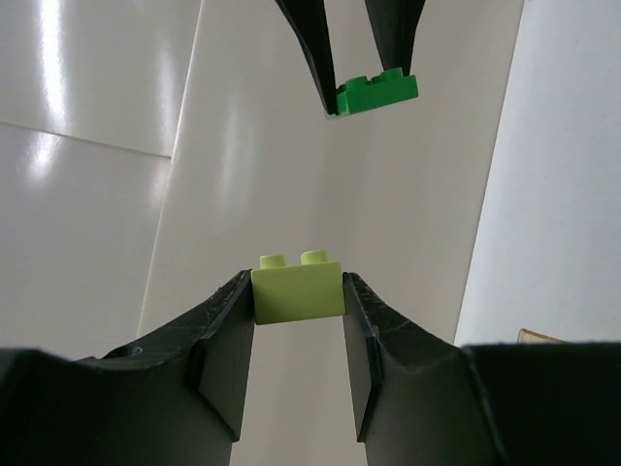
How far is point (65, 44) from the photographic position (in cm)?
67.5

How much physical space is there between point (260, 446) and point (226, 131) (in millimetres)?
539

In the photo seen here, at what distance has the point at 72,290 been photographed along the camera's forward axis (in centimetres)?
67.9

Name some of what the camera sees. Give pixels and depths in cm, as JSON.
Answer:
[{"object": "pale yellow-green lego", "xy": [297, 288], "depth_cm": 13.4}]

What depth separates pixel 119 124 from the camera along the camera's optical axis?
26.65 inches

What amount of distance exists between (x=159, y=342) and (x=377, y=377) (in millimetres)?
46

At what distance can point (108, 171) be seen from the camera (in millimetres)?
678

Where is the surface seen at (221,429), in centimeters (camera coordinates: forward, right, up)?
(9.5, -2.3, -4.8)

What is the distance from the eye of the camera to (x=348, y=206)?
0.65 metres

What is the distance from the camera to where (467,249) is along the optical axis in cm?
64.6

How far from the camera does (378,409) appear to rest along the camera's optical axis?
68mm

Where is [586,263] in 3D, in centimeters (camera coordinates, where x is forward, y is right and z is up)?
(38.2, 27.8, -2.5)

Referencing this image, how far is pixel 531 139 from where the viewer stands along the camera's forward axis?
53.3cm

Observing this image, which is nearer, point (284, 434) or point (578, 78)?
point (578, 78)

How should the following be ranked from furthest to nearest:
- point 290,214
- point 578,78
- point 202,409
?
point 290,214, point 578,78, point 202,409

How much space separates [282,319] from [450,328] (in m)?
0.58

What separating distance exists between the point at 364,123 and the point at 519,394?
65.1cm

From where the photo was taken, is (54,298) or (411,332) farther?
(54,298)
